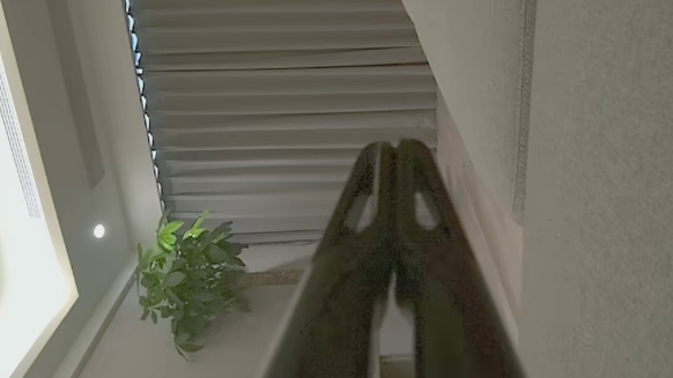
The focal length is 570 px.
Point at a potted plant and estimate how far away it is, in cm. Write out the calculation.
Position in the image: (190, 267)
Edge pixels: (186, 231), (199, 348)
Apparent size = √((199 − 186)² + (348 − 231)²) = 118 px
Real size ≈ 70.0 cm
Depth = focal length × real size / apparent size = 570 × 70.0 / 118 = 338.1 cm
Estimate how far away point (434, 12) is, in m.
0.989
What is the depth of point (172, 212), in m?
4.200
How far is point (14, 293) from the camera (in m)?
3.167
